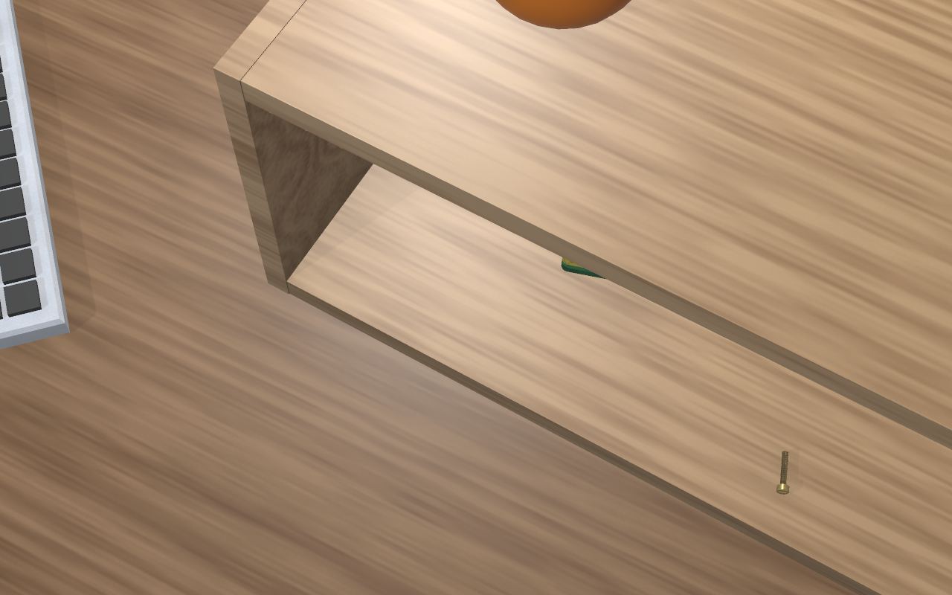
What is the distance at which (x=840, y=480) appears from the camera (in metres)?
0.653

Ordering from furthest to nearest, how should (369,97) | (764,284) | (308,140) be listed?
(308,140) > (369,97) > (764,284)

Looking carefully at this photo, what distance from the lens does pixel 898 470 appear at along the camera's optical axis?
65.5 cm

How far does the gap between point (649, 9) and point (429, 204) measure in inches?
7.45

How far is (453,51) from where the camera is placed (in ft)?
1.855

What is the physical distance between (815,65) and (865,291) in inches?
4.09

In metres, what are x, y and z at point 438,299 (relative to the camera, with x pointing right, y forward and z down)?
(-0.019, 0.697, 0.001)

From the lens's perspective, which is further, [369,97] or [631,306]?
[631,306]

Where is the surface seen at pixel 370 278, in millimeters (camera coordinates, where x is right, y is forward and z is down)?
(-53, 703, -10)

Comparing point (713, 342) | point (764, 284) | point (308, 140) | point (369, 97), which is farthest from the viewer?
point (713, 342)

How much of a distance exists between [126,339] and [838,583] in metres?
0.363

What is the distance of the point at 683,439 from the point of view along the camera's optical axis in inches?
26.07

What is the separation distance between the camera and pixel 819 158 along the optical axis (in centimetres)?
54.2

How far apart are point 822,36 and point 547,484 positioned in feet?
0.793

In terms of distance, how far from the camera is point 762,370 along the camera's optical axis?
68.0 centimetres

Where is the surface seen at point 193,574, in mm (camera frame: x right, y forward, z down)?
(-130, 643, 127)

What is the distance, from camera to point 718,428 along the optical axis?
26.18 inches

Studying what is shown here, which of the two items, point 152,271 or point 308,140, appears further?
point 152,271

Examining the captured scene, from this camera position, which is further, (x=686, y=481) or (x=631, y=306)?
(x=631, y=306)

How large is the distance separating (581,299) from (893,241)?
0.668 feet

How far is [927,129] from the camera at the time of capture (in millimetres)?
549

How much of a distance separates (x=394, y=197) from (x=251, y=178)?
117 mm

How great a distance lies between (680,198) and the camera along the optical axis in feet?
1.747
